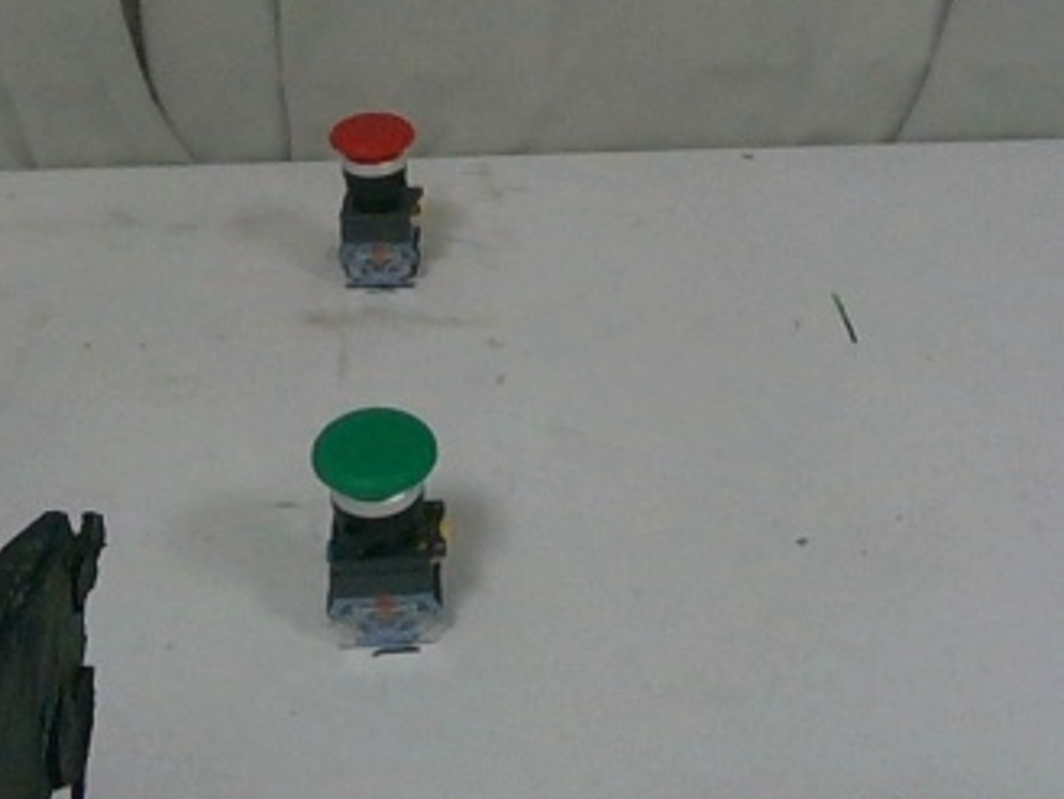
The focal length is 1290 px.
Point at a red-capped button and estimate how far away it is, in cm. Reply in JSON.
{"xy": [373, 134], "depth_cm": 57.8}
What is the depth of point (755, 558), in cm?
45.3
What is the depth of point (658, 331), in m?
0.571
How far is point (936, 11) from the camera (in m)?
0.663
